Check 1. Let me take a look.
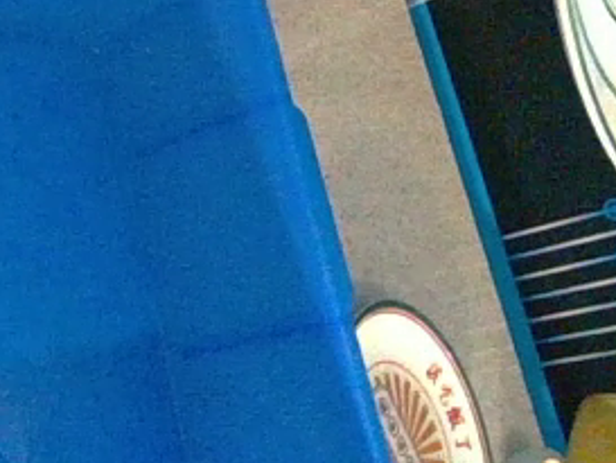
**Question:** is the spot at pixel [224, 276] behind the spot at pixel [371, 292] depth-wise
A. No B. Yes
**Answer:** A

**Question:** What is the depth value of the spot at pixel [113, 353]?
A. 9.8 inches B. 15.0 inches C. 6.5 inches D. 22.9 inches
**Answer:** B

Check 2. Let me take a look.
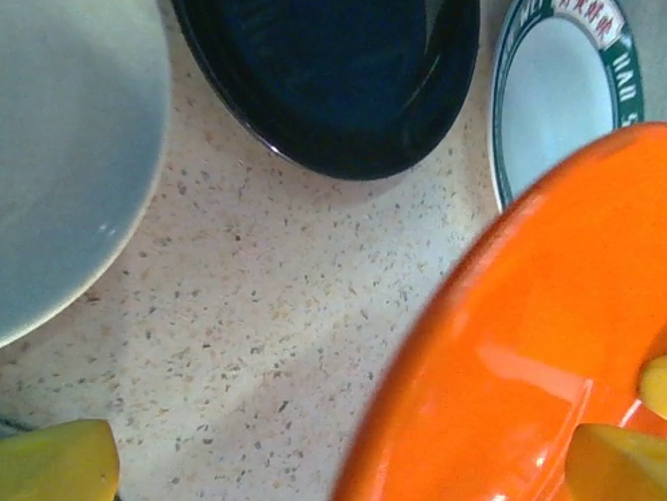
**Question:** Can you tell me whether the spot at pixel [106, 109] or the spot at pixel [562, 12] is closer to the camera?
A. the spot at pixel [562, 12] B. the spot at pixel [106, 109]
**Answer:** B

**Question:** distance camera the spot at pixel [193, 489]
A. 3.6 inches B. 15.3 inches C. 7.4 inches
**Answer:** C

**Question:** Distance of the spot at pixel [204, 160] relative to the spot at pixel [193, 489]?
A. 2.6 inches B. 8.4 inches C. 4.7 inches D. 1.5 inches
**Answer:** C

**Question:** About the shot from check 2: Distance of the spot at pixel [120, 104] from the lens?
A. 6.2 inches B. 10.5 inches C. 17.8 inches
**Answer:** A

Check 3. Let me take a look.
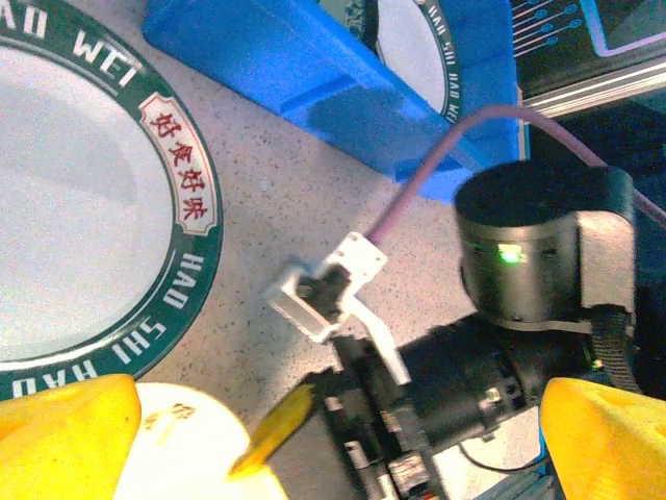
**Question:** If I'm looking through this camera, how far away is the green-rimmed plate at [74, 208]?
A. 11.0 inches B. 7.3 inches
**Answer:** B

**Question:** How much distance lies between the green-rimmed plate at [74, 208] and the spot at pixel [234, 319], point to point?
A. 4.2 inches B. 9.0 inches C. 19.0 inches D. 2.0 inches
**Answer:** A

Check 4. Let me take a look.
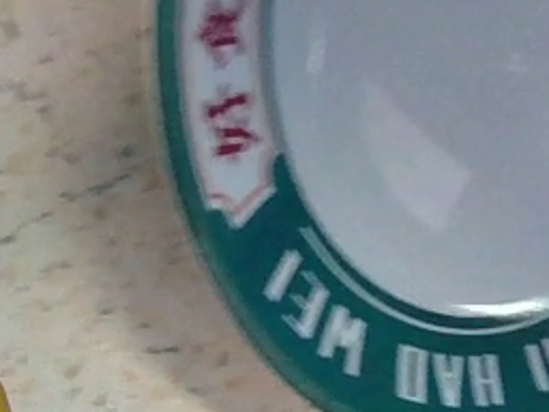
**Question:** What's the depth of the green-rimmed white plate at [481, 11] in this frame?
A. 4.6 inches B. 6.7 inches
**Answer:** B

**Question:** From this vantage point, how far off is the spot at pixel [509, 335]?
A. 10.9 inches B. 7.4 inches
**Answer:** B

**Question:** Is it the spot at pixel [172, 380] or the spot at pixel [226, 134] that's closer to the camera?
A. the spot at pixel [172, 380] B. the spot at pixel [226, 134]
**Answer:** B

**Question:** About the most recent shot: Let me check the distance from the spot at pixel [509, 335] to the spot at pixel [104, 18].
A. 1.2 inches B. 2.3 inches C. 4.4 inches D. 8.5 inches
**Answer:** C

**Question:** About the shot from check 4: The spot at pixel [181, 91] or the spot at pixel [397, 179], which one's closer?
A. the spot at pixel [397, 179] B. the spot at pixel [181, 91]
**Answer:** B

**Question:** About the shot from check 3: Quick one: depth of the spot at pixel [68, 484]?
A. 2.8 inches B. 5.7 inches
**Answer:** A

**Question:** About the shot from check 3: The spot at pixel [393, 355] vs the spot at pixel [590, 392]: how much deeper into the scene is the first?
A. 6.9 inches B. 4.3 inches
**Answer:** B

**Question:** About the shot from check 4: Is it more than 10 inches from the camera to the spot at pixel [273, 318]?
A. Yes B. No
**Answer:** B

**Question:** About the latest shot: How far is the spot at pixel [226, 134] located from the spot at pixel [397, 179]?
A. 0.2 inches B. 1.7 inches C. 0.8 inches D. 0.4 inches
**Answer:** B

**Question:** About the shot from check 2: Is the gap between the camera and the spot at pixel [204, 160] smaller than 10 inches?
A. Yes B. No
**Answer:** A

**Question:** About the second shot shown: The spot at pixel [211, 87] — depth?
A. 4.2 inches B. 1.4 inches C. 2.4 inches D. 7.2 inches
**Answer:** D

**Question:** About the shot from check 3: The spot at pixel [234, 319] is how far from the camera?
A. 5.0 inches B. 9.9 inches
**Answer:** B

